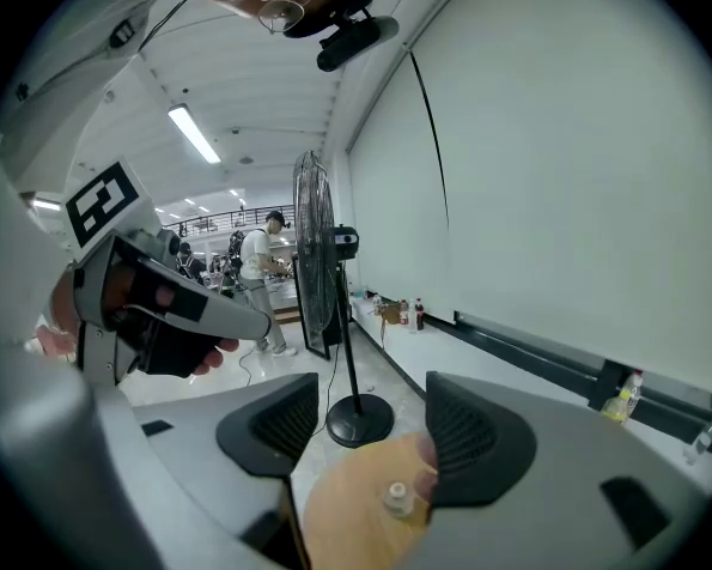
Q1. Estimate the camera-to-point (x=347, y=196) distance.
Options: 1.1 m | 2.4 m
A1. 2.4 m

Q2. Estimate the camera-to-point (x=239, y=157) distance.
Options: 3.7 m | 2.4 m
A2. 2.4 m

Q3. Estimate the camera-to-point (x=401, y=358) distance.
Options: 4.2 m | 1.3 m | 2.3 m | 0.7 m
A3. 1.3 m

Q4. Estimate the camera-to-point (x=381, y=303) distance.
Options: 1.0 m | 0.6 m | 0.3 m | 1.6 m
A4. 1.6 m

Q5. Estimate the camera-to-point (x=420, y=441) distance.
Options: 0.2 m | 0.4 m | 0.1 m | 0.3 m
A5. 0.4 m

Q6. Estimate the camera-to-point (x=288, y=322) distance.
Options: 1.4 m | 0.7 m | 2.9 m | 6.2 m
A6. 2.9 m

